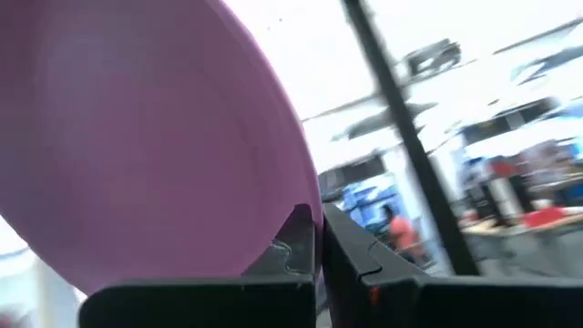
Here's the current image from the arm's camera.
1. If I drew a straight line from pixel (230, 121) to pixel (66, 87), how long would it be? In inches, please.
Looks like 3.2 inches.
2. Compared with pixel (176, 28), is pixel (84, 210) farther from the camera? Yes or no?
Yes.
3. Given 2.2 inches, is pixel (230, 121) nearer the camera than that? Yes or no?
No.
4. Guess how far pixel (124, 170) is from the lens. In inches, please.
About 5.7 inches.
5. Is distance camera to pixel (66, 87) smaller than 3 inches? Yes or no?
No.
